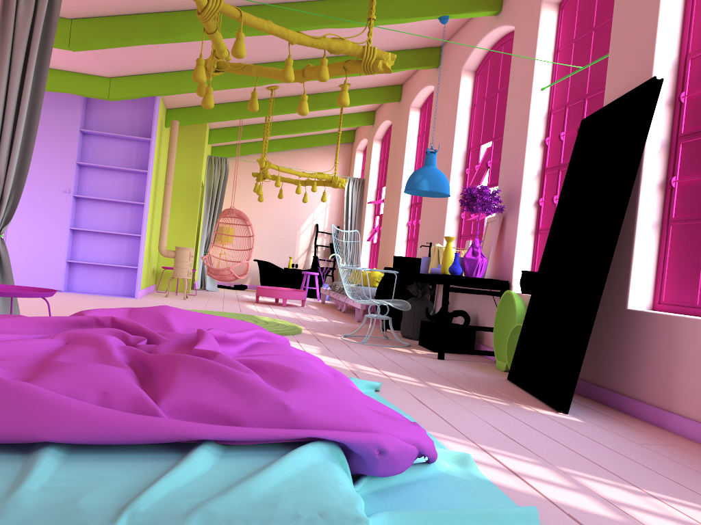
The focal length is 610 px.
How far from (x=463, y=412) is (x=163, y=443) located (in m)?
2.23

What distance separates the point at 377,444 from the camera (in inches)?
76.7

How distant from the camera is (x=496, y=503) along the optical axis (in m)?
2.18

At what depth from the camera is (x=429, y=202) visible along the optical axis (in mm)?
8679

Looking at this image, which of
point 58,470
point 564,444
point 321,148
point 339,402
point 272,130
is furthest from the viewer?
point 321,148

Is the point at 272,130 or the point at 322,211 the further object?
the point at 322,211

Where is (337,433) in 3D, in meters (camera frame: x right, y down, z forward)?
(-0.04, 0.50, 1.87)

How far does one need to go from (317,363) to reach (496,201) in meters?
3.84

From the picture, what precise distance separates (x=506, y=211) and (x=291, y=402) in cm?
480

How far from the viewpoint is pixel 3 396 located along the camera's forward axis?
5.14ft

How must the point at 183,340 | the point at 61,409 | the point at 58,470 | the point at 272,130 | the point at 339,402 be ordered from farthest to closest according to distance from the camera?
1. the point at 272,130
2. the point at 183,340
3. the point at 339,402
4. the point at 61,409
5. the point at 58,470

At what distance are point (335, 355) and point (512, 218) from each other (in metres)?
2.28

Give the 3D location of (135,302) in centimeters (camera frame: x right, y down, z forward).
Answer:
(-294, 45, 831)

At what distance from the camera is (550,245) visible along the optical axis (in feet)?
16.2

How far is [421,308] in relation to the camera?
285 inches

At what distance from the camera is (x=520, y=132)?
6.09 metres

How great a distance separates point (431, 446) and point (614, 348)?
2.59m

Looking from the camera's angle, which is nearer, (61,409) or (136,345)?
(61,409)

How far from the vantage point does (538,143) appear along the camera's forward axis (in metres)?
5.97

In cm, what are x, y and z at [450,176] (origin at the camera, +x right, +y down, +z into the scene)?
(132, -123, 796)

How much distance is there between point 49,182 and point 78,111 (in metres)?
1.09

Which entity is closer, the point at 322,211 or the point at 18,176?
the point at 18,176

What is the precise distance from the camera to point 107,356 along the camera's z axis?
6.85 feet
